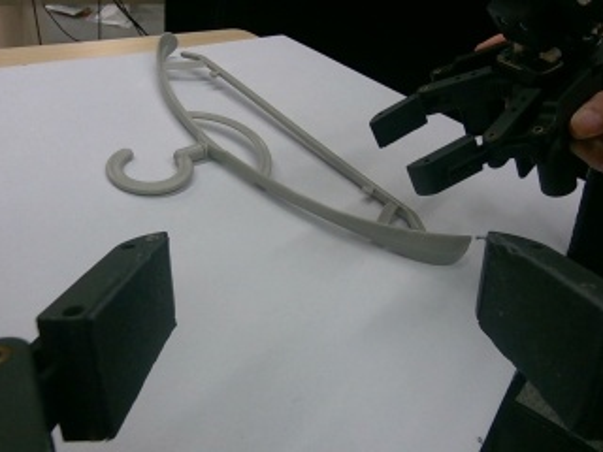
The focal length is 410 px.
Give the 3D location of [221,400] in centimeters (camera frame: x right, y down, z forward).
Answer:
(-3.9, 8.6, 20.0)

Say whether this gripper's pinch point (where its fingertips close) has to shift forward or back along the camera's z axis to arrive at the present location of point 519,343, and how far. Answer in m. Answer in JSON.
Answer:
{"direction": "back", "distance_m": 0.027}

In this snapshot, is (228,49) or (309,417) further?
(228,49)

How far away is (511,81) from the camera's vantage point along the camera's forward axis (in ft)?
0.860

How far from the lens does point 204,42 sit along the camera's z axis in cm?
59.8

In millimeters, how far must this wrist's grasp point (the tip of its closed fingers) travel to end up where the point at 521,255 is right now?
47

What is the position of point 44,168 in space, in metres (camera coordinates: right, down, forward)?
(-0.187, -0.042, 0.292)

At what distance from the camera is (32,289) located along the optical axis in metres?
0.218

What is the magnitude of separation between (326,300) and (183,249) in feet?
0.326

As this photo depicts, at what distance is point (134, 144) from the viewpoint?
342 mm

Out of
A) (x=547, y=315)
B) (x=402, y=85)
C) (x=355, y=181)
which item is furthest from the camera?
(x=402, y=85)

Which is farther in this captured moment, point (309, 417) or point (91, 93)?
point (91, 93)

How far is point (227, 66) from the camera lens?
20.02 inches

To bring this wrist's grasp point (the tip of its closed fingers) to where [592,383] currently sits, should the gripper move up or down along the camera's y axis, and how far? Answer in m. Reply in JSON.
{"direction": "down", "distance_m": 0.019}

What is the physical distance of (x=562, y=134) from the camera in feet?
0.823

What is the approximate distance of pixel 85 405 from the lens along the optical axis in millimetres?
68

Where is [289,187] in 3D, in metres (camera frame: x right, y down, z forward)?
(-0.010, -0.031, 0.325)

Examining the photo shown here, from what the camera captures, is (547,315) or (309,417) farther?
(309,417)

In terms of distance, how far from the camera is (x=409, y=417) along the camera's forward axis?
0.717 feet

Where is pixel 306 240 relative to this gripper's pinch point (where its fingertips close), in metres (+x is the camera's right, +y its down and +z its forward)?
(-0.004, 0.003, 0.192)

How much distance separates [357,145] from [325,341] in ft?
0.813

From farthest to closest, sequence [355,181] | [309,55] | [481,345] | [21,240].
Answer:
[309,55] > [355,181] > [481,345] > [21,240]

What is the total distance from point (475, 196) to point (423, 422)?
265 millimetres

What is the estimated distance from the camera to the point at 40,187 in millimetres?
277

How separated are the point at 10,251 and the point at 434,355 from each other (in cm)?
26.0

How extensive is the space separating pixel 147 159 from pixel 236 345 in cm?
18.3

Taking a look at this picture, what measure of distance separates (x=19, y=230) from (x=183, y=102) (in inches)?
8.64
